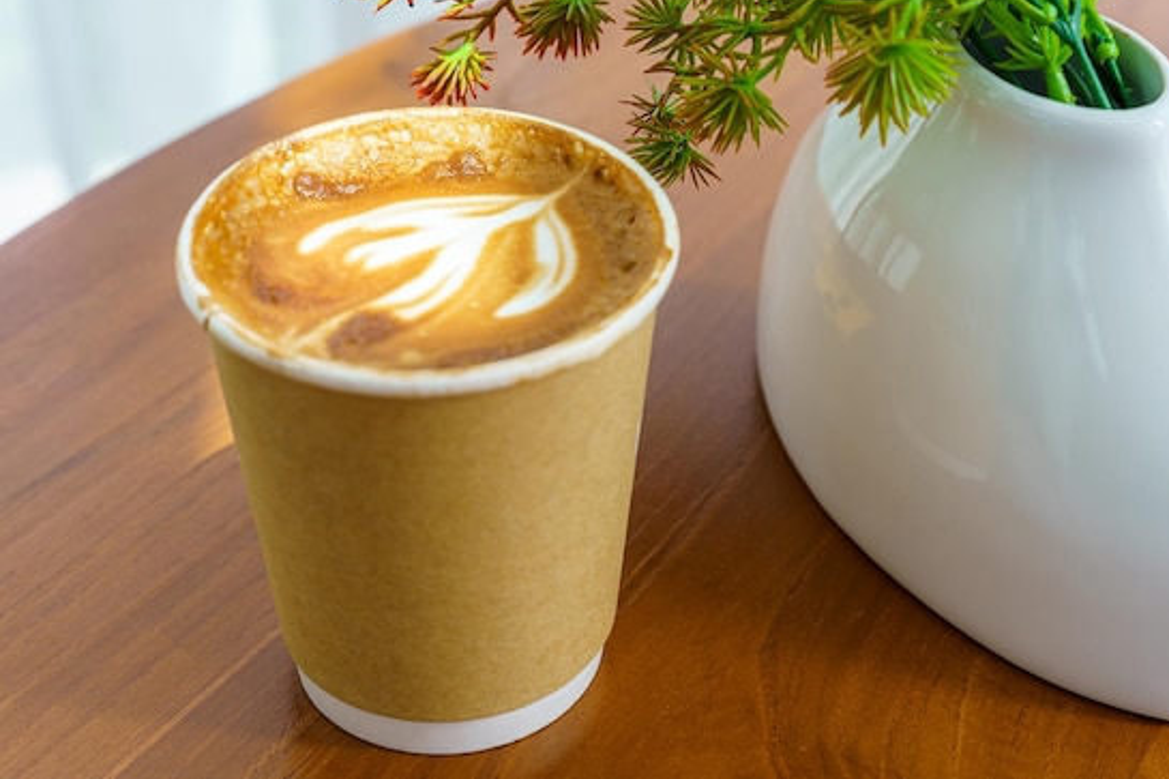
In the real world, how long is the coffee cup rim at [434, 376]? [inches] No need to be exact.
3 in
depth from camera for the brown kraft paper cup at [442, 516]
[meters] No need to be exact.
0.40 m
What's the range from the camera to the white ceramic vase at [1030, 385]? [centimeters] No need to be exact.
44 cm
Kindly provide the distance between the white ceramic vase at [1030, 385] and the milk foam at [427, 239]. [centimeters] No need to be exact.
11 cm
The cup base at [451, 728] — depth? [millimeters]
438 mm
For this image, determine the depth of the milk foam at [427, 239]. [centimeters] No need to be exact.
43 cm
